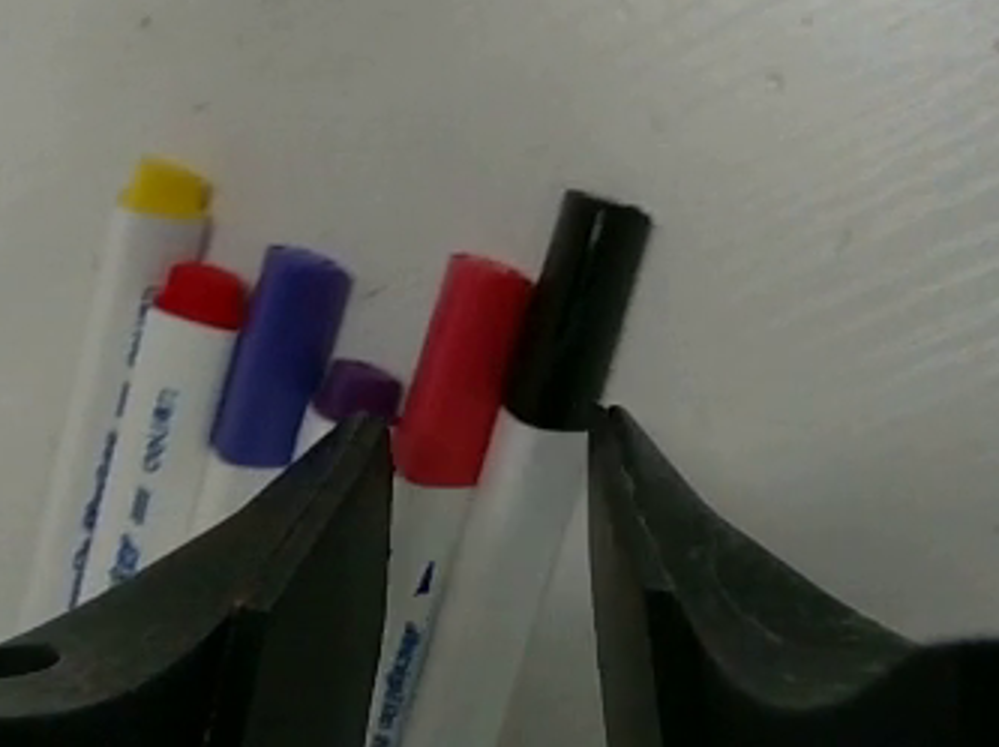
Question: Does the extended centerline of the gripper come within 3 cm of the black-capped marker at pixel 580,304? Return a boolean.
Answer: true

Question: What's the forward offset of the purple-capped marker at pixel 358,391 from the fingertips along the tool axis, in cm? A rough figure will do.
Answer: ~1 cm

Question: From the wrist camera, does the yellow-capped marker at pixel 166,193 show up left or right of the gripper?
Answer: left

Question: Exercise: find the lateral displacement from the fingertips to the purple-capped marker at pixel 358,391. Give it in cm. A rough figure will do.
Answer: 2 cm left

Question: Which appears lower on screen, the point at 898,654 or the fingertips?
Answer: the point at 898,654

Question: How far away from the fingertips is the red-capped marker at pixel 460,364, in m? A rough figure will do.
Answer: ~0.01 m

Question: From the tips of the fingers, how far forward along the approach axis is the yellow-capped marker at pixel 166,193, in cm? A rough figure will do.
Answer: ~4 cm

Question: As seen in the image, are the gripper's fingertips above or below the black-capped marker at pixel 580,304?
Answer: below

